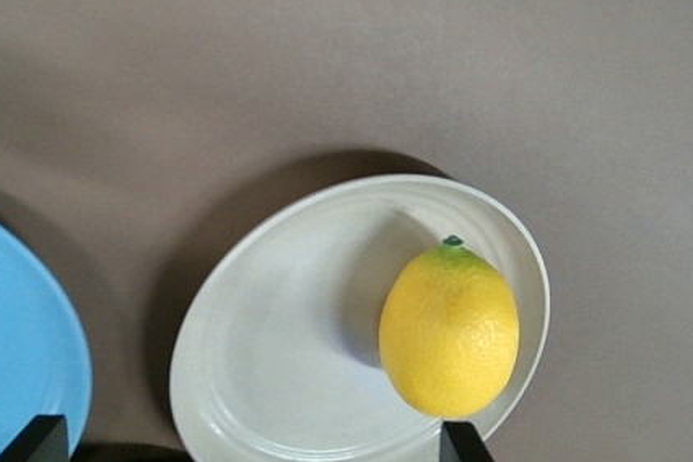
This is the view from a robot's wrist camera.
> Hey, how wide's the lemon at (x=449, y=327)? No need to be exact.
My estimate is 7 centimeters.
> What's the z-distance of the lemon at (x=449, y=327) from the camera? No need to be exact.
27 centimeters from the camera.
